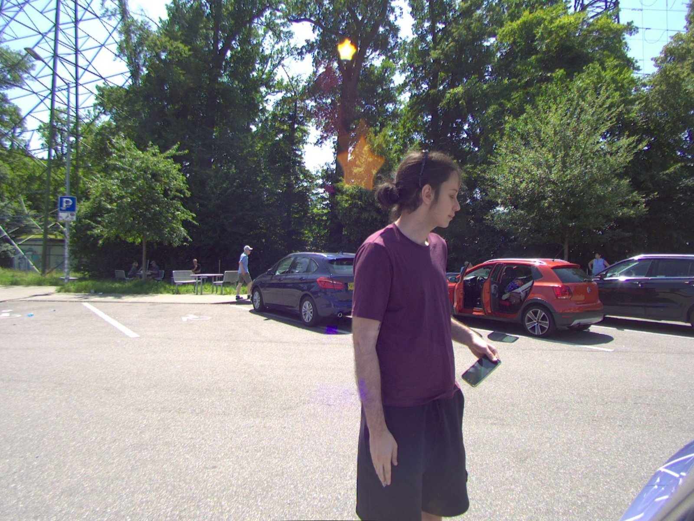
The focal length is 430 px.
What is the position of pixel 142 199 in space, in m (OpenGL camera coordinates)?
(-8.53, 2.42, -17.48)

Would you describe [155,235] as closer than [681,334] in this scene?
No

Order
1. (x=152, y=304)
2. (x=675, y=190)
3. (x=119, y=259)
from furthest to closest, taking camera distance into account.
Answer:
1. (x=119, y=259)
2. (x=675, y=190)
3. (x=152, y=304)

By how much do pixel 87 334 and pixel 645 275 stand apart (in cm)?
1156

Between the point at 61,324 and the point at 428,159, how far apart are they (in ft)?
32.5

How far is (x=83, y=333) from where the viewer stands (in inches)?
311

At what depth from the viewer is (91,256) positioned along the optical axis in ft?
99.2

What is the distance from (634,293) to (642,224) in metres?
14.0

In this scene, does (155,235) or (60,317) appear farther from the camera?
(155,235)

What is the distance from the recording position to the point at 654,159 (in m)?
23.3

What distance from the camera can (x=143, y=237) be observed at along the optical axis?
723 inches

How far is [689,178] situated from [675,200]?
109 centimetres

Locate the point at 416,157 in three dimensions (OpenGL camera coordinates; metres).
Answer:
(0.24, 0.35, -1.55)

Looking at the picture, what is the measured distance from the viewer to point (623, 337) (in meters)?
8.33

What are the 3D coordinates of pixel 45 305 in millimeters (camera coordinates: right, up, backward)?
(-8792, -1272, -12139)

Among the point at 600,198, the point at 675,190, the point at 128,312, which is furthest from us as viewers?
the point at 675,190

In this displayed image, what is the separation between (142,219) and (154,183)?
156cm

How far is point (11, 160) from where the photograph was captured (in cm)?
5043

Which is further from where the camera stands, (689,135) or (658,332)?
(689,135)

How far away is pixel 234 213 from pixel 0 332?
62.9 ft

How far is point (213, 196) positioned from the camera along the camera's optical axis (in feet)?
82.7

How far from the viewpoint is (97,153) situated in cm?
2708

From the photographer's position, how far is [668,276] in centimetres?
939
